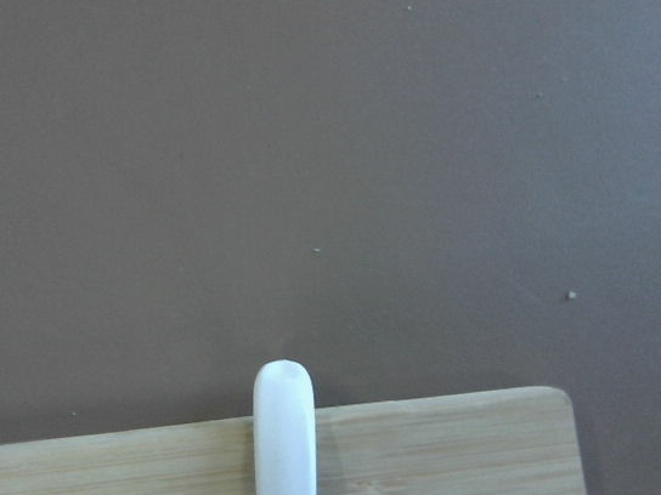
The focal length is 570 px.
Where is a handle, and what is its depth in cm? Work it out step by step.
Location: (284, 451)
Edges: (254, 454), (316, 454)
Span in the image = 316 - 254 = 62 px
Physical span ~ 1.7 cm
Depth = focal length * physical span / span in the image = 570 * 1.7 / 62 = 15.6 cm
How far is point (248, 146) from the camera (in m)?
0.191
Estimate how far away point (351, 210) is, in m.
0.189
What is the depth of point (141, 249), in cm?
18.5
